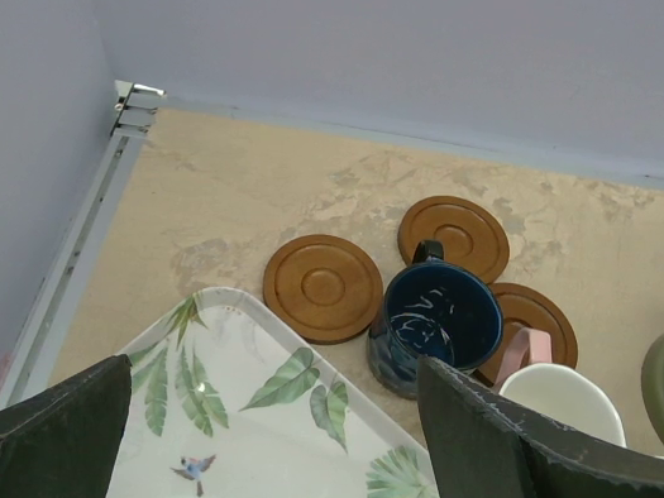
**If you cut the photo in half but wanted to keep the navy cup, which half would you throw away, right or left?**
left

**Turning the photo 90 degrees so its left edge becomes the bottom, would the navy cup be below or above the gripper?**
above

